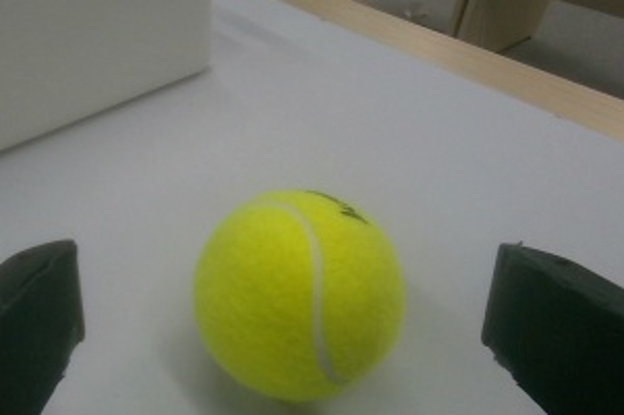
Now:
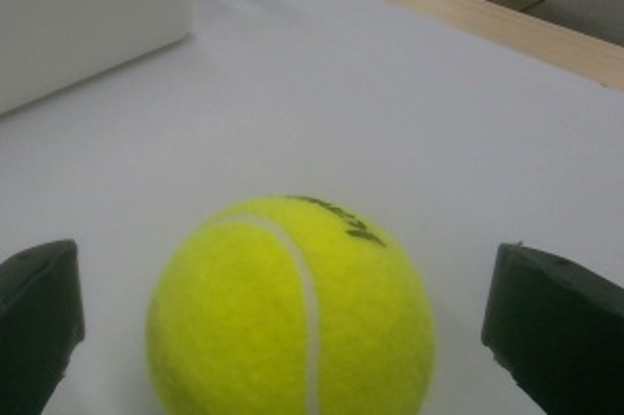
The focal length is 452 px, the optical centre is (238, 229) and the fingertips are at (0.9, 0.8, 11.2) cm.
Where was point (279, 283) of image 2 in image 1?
[294, 242]
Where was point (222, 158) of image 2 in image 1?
[238, 171]
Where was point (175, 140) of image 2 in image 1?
[196, 155]
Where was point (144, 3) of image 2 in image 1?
[170, 41]
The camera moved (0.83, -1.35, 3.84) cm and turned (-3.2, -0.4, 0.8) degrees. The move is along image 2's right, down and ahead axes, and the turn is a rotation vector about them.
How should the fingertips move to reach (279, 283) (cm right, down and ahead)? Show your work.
In image 1: (294, 242)
Lens distortion: small
With the camera's turn undone = (294, 242) rotated by (3.2, 0.4, -0.8) degrees = (297, 216)
Disparity in y = 216 - 283 = -67 px
Pixels from centre = 216 - 229 = -13 px
Depth = (focal length * move down - pixels from centre * move ahead) / disparity = (452 * (-1.35) - (-13) * 3.84) / (-67) = (-610.2 - (-49.92)) / (-67) = -560.28 / (-67) = 8.4 cm
Right of the camera = (x - centre x) * depth / focal length = (279 - 238) * 8.4 / 452 = 0.8 cm
Down from the camera = (y - centre y) * depth / focal length = (283 - 229) * 8.4 / 452 = 1.0 cm
Offset = (right, down, depth) - fingertips = (0.8, 1.0, 8.4) - (0.9, 0.8, 11.2) = (-0.1, 0.2, -2.8) cm
Between the fingers? maybe
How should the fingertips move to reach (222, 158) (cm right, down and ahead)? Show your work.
In image 1: (238, 171)
Lens distortion: small
With the camera's turn undone = (238, 171) rotated by (3.2, 0.4, -0.8) degrees = (240, 145)
Disparity in x = 240 - 222 = 18 px
Pixels from centre = 240 - 238 = 2 px
Depth = (focal length * move right - pixels from centre * move ahead) / disparity = (452 * 0.83 - 2 * 3.84) / 18 = (375.16 - 7.68) / 18 = 367.48 / 18 = 20.4 cm
Right of the camera = (x - centre x) * depth / focal length = (222 - 238) * 20.4 / 452 = -0.7 cm
Down from the camera = (y - centre y) * depth / focal length = (158 - 229) * 20.4 / 452 = -3.2 cm
Offset = (right, down, depth) - fingertips = (-0.7, -3.2, 20.4) - (0.9, 0.8, 11.2) = (-1.6, -4.0, 9.2) cm
Between the fingers? no
